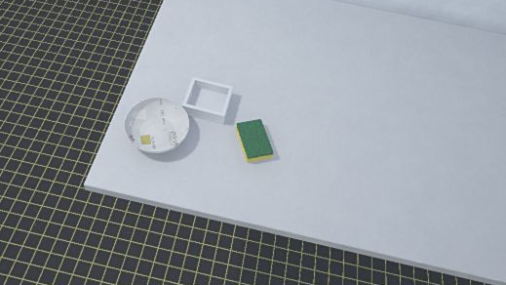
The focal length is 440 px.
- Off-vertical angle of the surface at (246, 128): 90°
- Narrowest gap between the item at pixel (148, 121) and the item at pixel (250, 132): 113mm
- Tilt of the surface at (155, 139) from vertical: 90°
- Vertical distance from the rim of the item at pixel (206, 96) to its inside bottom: 28mm
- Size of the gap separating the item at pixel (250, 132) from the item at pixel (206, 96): 32mm
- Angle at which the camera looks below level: 58°
